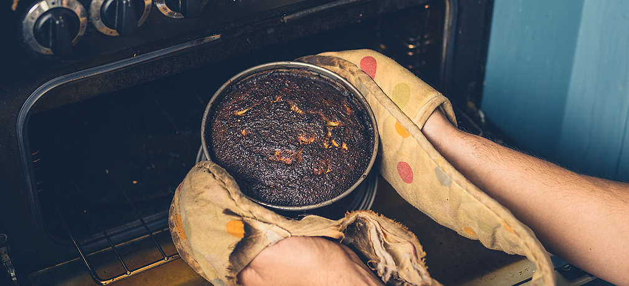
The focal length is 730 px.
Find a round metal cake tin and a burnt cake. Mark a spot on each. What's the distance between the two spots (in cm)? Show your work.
Round metal cake tin: pixel (320, 73), depth ≈ 89.5 cm
Burnt cake: pixel (290, 136), depth ≈ 83.9 cm
Difference in the image plane ≈ 8.6 cm
Depth difference = 89.5 − 83.9 = 5.6 cm
Straight-line distance = √(difference in the image plane² + depth difference²) = √(8.6² + 5.6²) = 10.3 cm
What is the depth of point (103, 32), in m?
0.74
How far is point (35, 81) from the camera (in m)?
0.74
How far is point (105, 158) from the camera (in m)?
0.99
